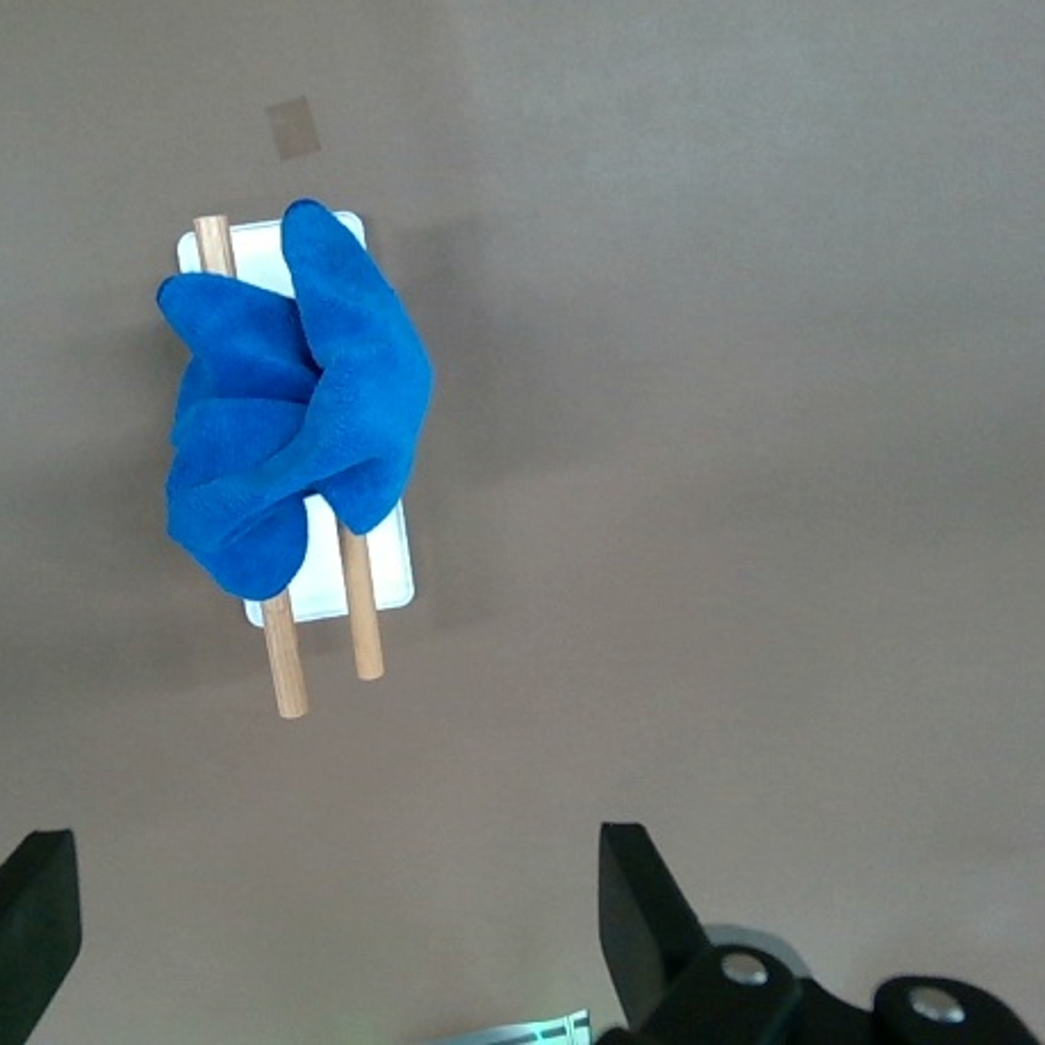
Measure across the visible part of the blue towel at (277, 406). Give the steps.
True size ≈ 12.7 cm
Edges: (198, 274), (353, 532)
Apparent size = sqrt((353 - 198)^2 + (532 - 274)^2) = 301 px
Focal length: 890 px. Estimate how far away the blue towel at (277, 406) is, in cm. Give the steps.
Distance from the camera = focal length * true size / apparent size = 890 * 12.7 / 301 = 37.6 cm
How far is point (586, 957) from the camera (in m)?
0.651
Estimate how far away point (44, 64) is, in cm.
47.0
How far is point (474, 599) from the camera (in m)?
0.570
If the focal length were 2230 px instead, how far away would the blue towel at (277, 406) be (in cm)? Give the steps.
Distance from the camera = focal length * true size / apparent size = 2230 * 12.7 / 301 = 94.1 cm
